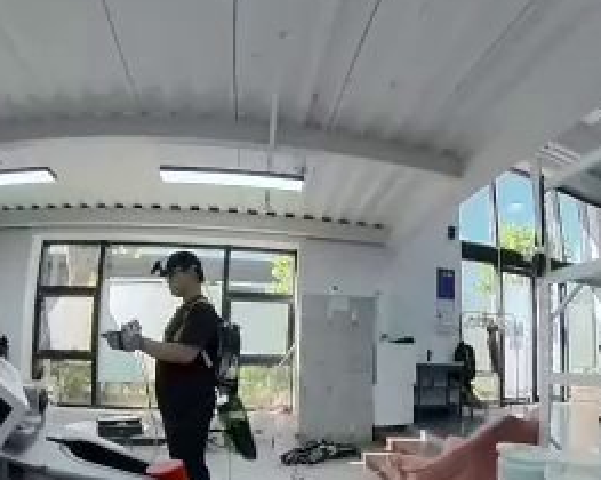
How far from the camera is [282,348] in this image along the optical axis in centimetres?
424.0

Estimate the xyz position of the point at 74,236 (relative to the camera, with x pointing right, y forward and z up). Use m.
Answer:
(-2.913, 4.293, 0.177)

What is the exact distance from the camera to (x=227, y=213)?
435.8 centimetres

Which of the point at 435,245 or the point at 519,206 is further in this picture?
the point at 519,206

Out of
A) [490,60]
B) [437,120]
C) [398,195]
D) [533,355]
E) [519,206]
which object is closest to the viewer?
[490,60]

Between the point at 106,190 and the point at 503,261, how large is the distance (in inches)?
214.38

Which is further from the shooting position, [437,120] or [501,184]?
[501,184]

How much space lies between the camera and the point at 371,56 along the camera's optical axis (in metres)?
2.041

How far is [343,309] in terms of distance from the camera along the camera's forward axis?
3.834m

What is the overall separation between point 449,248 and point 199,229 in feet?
10.830

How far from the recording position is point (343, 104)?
2.486m

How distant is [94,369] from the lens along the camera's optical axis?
385.8 cm

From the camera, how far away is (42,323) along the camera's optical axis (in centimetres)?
400.2

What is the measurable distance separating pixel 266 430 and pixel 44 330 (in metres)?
3.148

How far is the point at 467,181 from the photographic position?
2771 mm

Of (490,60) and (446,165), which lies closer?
(490,60)

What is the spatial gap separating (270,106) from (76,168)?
2.163 metres

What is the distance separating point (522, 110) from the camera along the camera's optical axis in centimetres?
212.2

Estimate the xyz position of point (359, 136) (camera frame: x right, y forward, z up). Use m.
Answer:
(0.450, 2.787, 0.836)

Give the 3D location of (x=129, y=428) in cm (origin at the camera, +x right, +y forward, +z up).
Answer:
(-91.8, 153.1, -89.6)

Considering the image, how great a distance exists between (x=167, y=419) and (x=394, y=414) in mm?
2730

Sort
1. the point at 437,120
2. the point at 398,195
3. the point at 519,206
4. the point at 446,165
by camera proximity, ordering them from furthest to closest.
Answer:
the point at 519,206 > the point at 398,195 > the point at 446,165 > the point at 437,120

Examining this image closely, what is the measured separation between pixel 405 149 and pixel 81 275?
4.066 m
